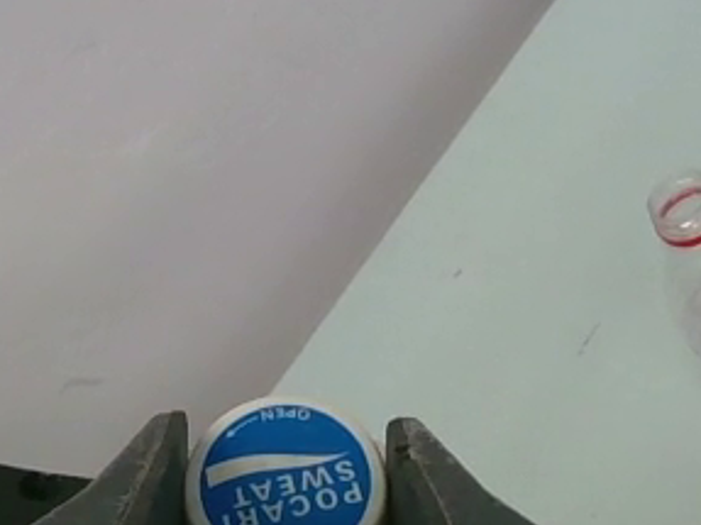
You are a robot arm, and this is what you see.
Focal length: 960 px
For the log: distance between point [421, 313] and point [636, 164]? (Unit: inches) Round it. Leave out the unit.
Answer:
7
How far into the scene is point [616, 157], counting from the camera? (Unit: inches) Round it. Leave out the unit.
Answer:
28
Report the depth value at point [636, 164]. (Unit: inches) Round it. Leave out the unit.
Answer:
27
